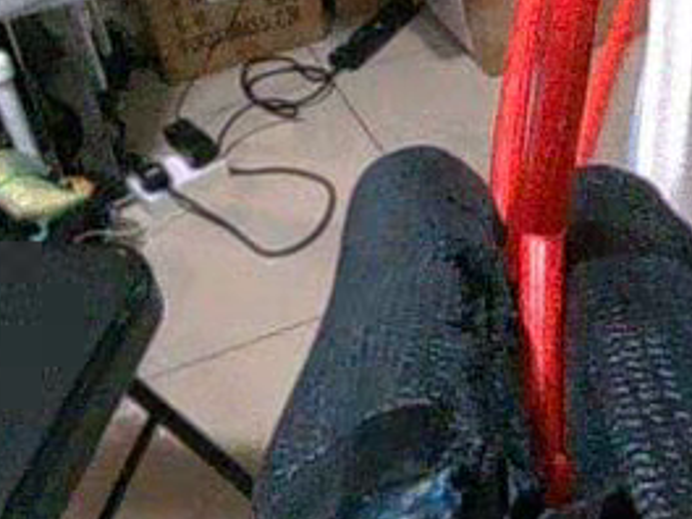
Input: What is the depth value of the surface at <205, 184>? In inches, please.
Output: 59.6 in
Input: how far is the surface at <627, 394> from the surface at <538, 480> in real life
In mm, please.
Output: 8 mm
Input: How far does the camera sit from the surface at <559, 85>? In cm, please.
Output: 7.5 cm
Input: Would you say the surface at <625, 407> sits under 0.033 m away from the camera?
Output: no
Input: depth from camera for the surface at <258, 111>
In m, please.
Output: 1.626 m
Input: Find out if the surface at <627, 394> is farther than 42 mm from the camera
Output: yes
